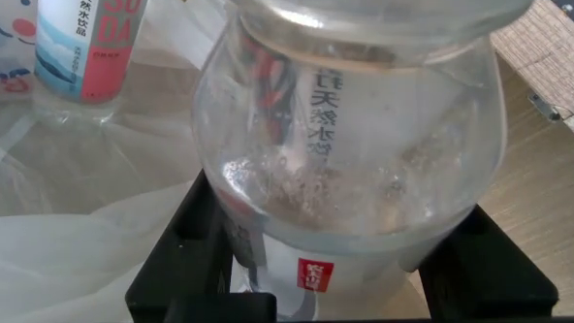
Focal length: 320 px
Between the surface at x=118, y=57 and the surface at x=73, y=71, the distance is 2.9 cm.
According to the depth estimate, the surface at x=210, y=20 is 23.5 cm from the camera.
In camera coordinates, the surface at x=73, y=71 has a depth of 20.4 cm.
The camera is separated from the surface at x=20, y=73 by 23.2 cm.
